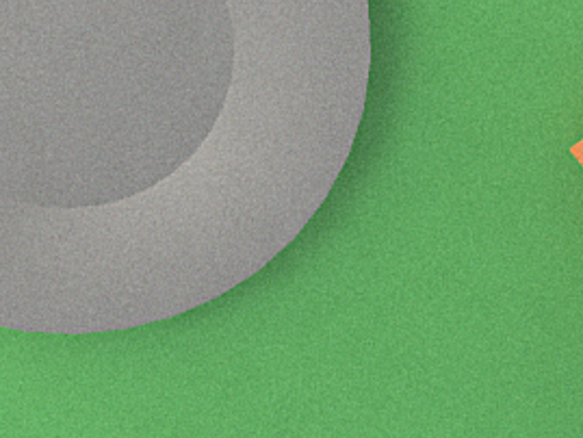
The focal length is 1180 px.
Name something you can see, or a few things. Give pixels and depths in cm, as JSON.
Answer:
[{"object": "plate", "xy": [57, 35], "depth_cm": 36.3}]

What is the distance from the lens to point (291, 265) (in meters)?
0.411

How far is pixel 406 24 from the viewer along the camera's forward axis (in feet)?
1.241

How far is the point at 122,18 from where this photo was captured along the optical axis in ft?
1.189

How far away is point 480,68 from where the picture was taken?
38.7cm

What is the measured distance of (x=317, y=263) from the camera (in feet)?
1.352

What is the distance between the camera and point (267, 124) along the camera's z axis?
37.7 centimetres
